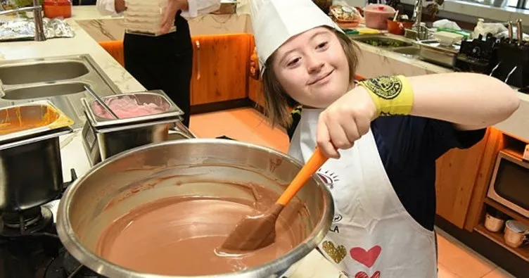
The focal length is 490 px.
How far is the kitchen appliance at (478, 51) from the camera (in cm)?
227.1
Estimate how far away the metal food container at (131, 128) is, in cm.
100.7
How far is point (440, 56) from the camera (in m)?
2.47
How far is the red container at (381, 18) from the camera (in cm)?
326.4
